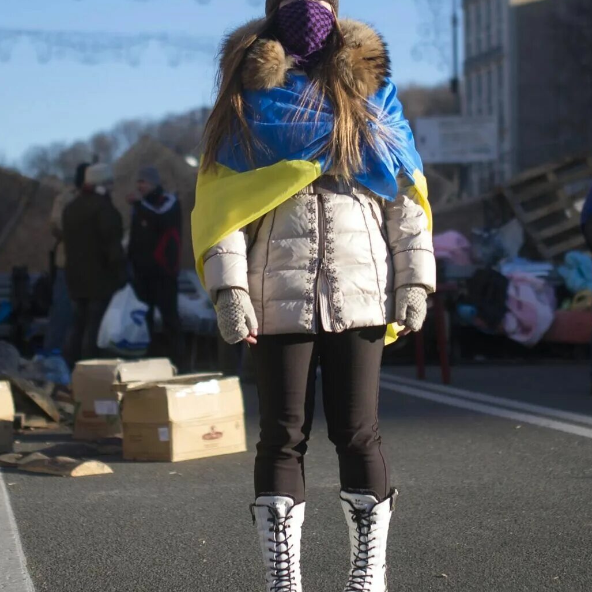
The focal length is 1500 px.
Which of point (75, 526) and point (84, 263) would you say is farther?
point (84, 263)

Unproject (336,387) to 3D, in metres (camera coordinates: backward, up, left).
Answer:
(-4.44, -0.27, -0.12)

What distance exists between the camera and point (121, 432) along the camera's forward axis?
8.74 meters

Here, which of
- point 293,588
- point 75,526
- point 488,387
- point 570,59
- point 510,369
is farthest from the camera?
point 570,59

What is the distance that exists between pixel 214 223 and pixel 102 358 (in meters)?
11.1

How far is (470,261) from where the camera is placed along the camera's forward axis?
1814cm

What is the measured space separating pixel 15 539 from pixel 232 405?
2.76 meters

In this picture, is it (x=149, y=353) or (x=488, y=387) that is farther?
(x=149, y=353)

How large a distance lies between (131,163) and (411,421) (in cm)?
1711

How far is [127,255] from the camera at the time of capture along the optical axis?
1444cm

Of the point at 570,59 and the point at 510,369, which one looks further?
the point at 570,59

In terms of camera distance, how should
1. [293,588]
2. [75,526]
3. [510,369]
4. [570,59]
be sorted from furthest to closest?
1. [570,59]
2. [510,369]
3. [75,526]
4. [293,588]

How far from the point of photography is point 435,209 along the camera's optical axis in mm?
22458

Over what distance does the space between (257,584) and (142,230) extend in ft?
30.1

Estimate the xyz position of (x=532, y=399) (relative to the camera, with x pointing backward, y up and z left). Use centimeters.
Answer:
(-1112, -76, -174)

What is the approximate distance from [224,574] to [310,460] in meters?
2.85

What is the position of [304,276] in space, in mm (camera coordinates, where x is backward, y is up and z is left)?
(-4328, 57, -23)

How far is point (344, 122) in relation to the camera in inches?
171

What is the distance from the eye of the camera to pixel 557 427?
903cm

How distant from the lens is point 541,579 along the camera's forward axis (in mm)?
4762

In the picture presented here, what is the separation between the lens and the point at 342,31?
4.49 meters

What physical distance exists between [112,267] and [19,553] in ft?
27.6

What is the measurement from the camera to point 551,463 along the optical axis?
742 cm
